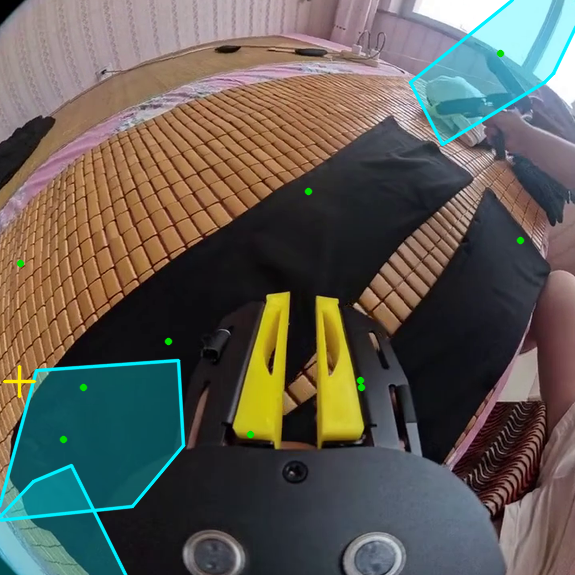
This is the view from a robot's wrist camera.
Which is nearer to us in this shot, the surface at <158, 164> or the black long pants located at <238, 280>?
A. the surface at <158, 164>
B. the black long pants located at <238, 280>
B.
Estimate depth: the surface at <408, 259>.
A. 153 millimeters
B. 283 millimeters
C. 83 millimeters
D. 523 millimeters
B.
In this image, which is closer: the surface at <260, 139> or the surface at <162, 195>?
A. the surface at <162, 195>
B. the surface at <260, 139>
A.
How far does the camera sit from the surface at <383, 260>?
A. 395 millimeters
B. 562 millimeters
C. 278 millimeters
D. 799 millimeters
C.
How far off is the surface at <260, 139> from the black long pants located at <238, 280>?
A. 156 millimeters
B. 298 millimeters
B.
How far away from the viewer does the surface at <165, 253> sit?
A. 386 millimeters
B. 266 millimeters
B.
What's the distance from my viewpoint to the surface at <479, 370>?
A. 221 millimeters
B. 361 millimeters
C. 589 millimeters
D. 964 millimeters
A.
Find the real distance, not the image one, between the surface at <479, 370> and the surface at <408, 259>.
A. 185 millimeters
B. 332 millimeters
A.
